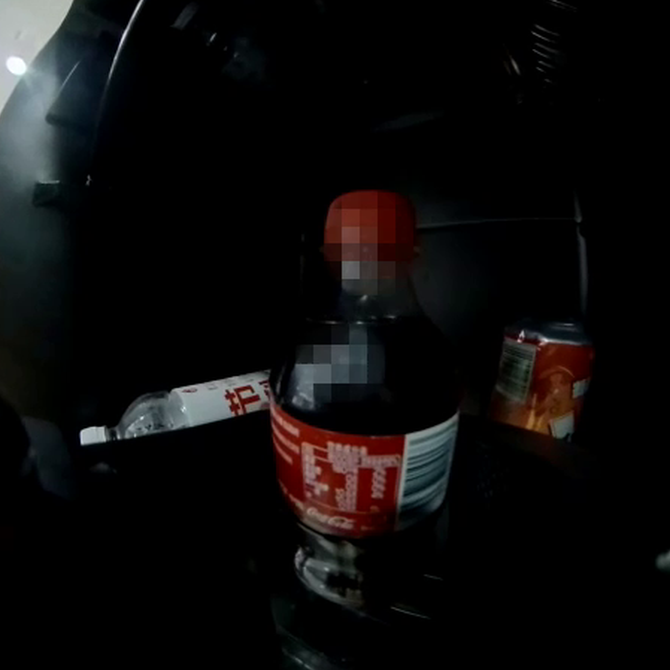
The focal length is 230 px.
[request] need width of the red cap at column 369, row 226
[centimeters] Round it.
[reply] approx. 3 centimeters
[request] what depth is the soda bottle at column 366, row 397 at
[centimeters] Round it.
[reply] approx. 5 centimeters
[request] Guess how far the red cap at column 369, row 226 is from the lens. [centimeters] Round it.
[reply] approx. 6 centimeters
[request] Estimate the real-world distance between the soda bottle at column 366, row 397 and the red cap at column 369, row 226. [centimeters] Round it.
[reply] approx. 5 centimeters
